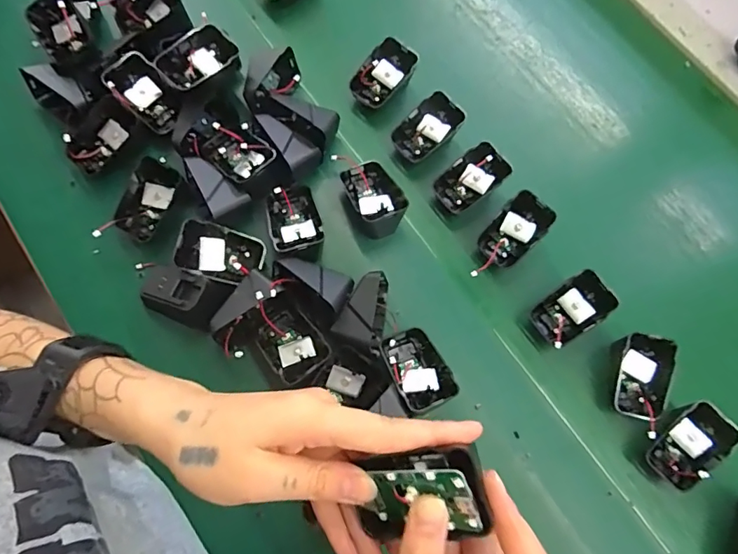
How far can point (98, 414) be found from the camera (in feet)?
0.87

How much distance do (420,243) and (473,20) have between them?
0.943ft

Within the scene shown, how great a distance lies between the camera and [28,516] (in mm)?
215

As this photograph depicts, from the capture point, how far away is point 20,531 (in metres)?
0.21

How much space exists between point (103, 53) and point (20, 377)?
1.103 ft

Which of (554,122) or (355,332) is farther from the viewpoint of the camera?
(554,122)

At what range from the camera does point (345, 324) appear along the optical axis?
385 mm

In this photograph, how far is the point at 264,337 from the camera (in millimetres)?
399

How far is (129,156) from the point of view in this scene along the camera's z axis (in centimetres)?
43.8

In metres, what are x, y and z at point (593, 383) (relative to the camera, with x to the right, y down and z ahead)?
(0.205, 0.098, 0.432)

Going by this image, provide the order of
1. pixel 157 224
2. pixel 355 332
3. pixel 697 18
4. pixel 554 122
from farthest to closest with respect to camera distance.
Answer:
1. pixel 697 18
2. pixel 554 122
3. pixel 157 224
4. pixel 355 332

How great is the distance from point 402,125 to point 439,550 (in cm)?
37.4

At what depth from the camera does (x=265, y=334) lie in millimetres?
399

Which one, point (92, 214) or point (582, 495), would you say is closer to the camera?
point (582, 495)

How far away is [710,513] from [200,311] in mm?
465

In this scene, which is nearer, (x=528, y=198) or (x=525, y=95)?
(x=528, y=198)

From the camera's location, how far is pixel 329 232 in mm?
447

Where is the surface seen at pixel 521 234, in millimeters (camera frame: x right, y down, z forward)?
(141, -39, 440)

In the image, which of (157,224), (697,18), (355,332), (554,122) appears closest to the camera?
(355,332)

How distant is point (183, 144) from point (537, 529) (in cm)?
44.6

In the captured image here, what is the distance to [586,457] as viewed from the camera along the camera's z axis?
393 millimetres

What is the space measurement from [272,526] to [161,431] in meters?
0.17

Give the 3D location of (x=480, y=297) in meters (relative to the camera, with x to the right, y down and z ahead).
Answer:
(0.103, 0.019, 0.436)
